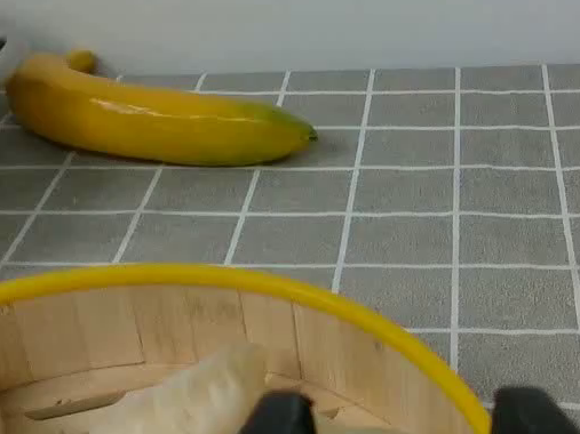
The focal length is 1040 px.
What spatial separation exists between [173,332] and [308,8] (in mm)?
276

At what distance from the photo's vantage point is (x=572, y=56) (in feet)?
1.909

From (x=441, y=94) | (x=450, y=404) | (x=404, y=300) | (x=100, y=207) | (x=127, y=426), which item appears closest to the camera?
(x=450, y=404)

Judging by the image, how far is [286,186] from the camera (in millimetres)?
494

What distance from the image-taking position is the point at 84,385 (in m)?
0.372

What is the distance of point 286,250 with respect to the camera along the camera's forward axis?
17.67 inches

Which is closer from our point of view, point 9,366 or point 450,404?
point 450,404

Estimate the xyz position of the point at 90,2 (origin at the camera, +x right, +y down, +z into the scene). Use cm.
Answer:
(-11.4, -12.3, 60.5)

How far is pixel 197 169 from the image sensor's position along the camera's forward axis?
1.694 feet

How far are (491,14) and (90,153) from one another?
0.231m

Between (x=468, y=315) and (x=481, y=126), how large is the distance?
158mm

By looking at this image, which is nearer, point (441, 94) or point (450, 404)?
point (450, 404)

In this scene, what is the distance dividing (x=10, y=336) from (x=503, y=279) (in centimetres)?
18.9

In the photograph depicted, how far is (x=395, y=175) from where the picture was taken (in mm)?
495

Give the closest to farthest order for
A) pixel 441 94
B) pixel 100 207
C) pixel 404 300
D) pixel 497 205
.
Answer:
pixel 404 300 < pixel 497 205 < pixel 100 207 < pixel 441 94

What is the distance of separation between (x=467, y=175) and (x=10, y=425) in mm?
238

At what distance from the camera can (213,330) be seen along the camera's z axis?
364 millimetres

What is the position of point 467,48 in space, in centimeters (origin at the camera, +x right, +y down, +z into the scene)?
(10.2, -9.7, 58.8)

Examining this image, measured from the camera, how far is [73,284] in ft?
1.183

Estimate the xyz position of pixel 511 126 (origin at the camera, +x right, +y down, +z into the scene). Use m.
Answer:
(0.114, -0.047, 0.524)

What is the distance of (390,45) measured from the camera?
1.950 ft

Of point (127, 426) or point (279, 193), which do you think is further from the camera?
point (279, 193)

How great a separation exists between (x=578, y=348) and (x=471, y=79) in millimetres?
235
